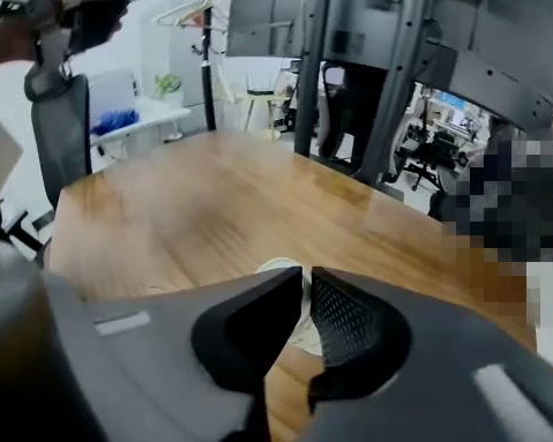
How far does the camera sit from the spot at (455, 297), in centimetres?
~17.5 centimetres
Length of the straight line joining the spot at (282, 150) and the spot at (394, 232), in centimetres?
~35.8 centimetres
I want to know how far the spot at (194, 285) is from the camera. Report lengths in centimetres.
~21.6 centimetres
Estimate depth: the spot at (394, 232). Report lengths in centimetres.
~26.6 centimetres
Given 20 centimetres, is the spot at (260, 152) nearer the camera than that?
No
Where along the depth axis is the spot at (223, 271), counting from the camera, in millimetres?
~231 millimetres
